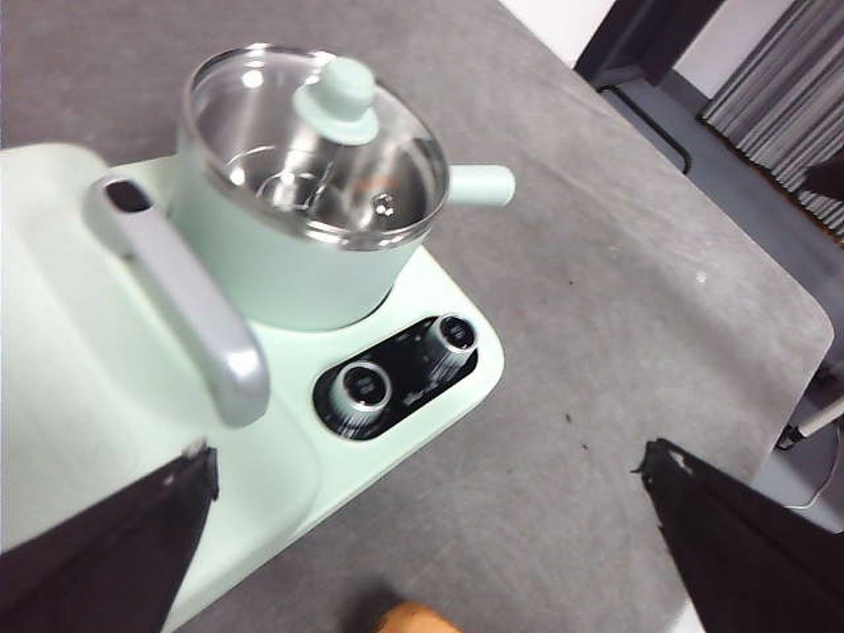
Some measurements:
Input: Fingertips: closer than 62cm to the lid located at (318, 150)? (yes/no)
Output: yes
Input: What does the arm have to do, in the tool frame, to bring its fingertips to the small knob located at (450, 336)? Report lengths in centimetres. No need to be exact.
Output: right 1cm, down 8cm and forward 27cm
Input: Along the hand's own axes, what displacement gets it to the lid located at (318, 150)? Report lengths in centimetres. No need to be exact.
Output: left 7cm, up 4cm and forward 25cm
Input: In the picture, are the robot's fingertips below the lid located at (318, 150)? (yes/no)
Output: yes
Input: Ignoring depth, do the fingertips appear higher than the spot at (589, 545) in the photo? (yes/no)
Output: yes
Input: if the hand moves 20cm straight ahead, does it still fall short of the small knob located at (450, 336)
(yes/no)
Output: yes
